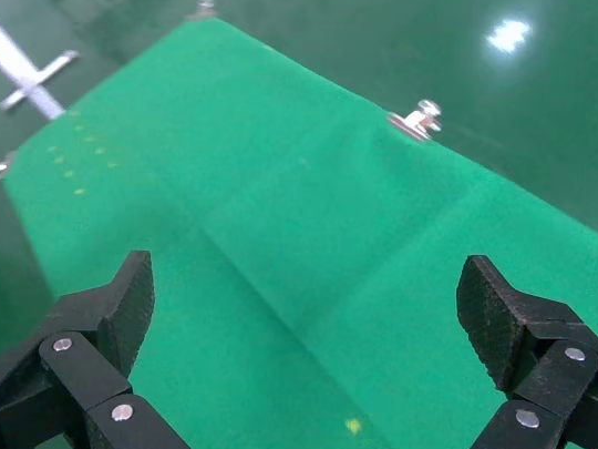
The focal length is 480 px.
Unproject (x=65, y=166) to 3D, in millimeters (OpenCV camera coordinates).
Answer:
(-489, -121, 993)

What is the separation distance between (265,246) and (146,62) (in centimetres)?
61.2

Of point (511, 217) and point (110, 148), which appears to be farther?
point (110, 148)

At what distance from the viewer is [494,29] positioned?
0.788 meters

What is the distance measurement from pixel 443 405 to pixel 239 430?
236 millimetres

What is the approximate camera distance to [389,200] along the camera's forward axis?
2.172 ft

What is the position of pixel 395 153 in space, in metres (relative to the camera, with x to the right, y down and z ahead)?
(0.138, -0.102, 0.705)

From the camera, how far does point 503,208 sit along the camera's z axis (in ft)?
1.945

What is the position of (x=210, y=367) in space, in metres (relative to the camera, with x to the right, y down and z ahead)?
(-0.116, 0.188, 0.625)

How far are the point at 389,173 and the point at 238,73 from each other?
1.340ft

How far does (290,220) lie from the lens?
710mm

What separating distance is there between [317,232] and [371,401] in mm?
244

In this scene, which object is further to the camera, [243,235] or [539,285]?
[243,235]

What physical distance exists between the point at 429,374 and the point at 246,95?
0.593m

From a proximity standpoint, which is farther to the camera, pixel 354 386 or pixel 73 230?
pixel 73 230

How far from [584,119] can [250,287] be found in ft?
1.626

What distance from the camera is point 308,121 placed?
2.634 feet

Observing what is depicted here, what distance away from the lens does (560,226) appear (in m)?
0.557

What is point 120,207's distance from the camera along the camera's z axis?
86.4cm

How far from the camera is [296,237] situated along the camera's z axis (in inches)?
27.09

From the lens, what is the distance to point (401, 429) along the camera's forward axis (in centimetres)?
50.1
